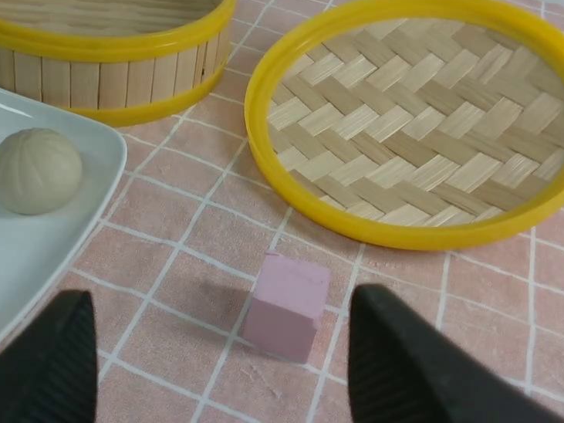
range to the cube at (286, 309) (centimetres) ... 32.9
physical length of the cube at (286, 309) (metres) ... 0.047
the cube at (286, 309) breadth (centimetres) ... 3.3
